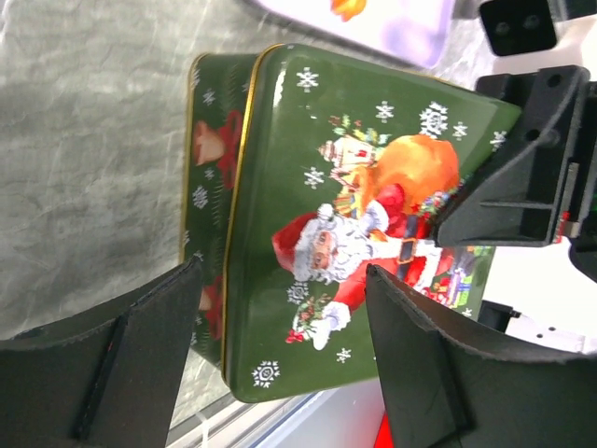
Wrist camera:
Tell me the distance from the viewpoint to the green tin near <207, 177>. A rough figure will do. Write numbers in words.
one hundred sixty-eight millimetres

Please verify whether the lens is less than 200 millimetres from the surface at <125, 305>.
yes

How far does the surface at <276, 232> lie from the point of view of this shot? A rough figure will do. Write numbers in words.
one hundred fifty-seven millimetres

